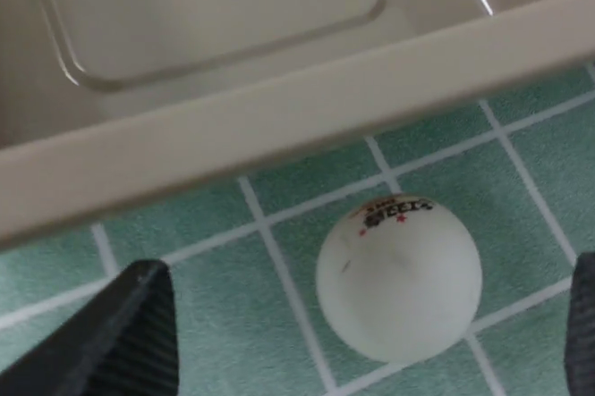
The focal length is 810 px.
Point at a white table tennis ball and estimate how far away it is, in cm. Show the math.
Location: (400, 267)
Edge pixels: (399, 196), (399, 361)
Apparent span = 361 - 196 = 165 px
Physical span ~ 3.8 cm
Distance from the camera = focal length * physical span / apparent span = 810 * 3.8 / 165 = 18.7 cm
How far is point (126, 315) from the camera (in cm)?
9.5
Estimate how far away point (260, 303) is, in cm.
20.2
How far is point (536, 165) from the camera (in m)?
0.235
